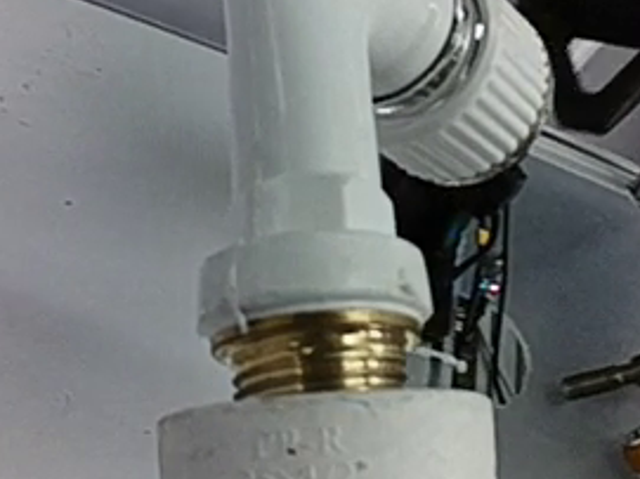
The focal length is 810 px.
> Estimate the true distance between the surface at (442, 145) and the surface at (501, 237). Measure in cm.
approx. 54.5 cm
> Distance to the surface at (90, 248) exceeds distance to the surface at (449, 29) by how much, in cm?
approx. 43.3 cm
> Determine the additional camera distance of the surface at (501, 237) over the surface at (442, 145). Measure in cm.
approx. 52.9 cm
> dist the surface at (107, 36) to the surface at (634, 428), in cm?
approx. 55.3 cm
> quick check: the surface at (634, 428) or the surface at (107, 36) closer to cam?
the surface at (634, 428)
> What depth does the camera see the surface at (447, 22) at, in cm?
approx. 12.1 cm
> Distance from the surface at (90, 248) to the surface at (447, 22), in cm?
approx. 47.3 cm
